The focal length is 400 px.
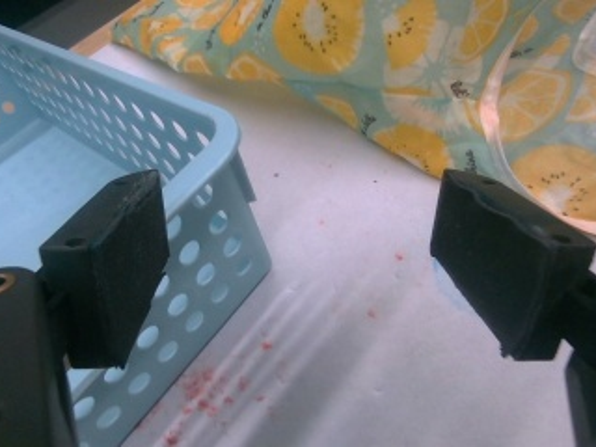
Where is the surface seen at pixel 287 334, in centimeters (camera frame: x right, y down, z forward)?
(-0.4, 4.6, 16.7)

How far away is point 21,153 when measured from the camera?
293 millimetres

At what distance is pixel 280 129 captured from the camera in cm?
24.5

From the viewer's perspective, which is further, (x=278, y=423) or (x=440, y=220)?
(x=278, y=423)

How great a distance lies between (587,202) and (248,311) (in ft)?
0.490

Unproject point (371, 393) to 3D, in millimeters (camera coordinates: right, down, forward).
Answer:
(26, 62, 147)

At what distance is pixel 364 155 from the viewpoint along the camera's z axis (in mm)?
217

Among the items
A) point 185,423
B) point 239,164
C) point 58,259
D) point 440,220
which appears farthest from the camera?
point 185,423

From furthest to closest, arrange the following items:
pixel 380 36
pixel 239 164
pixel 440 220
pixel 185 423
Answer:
pixel 380 36 > pixel 185 423 > pixel 239 164 > pixel 440 220

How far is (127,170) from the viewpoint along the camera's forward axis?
0.248 m

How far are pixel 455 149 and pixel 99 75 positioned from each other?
0.534ft

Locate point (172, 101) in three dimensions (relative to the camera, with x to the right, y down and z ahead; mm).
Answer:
(-44, -42, 137)

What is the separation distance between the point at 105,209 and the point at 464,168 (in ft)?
0.533

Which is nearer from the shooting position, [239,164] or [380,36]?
[239,164]

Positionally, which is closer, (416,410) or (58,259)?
(58,259)

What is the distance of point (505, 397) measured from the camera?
0.138 metres

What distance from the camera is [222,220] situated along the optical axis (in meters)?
0.139

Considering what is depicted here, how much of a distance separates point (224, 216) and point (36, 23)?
1685mm

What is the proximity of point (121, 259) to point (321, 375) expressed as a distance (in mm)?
101

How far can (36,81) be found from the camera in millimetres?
248

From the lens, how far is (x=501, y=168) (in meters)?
0.183

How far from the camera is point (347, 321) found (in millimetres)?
165

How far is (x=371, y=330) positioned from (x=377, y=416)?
0.031m
